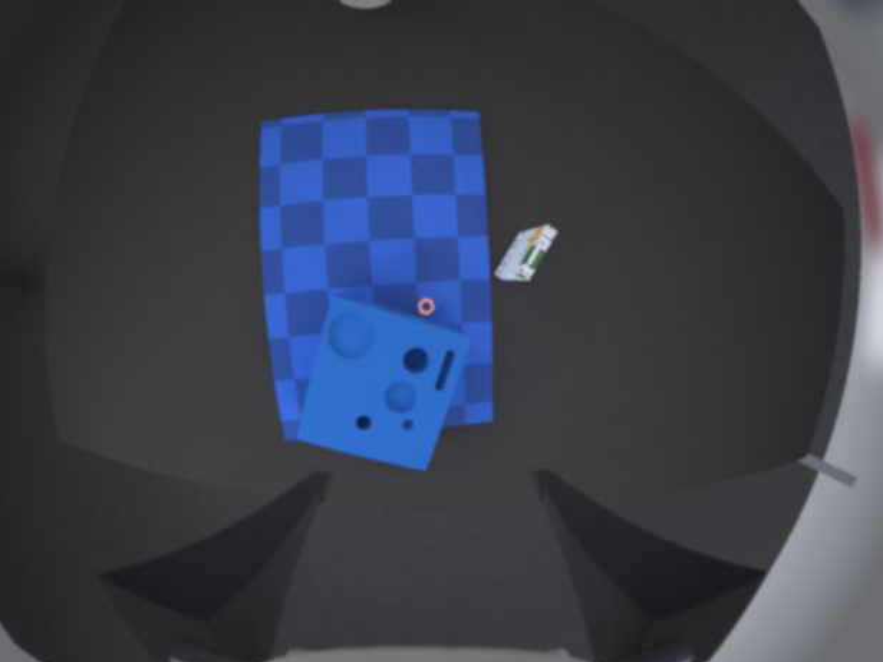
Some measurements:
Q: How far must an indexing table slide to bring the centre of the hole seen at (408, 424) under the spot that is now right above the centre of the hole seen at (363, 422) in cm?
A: 4.5cm
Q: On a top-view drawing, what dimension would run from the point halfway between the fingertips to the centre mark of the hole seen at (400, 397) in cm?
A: 4.4cm
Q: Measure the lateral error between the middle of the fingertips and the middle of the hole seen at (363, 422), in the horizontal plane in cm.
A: 7.7cm
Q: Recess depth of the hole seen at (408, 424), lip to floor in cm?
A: 0.6cm
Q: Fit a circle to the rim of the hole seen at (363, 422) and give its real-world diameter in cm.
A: 1.6cm
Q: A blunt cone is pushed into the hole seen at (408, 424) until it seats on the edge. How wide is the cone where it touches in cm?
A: 1.2cm
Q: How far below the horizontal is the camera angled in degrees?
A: 77°
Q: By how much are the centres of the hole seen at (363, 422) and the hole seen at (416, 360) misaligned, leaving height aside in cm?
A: 8.3cm
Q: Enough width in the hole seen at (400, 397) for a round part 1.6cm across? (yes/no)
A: Yes
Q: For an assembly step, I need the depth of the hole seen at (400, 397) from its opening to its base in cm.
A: 0.6cm
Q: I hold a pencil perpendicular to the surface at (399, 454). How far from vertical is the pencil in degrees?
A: 0°
